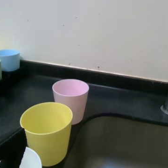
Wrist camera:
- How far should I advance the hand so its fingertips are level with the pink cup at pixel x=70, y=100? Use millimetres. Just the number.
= 174
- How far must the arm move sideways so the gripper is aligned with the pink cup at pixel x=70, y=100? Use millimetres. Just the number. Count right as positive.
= -63
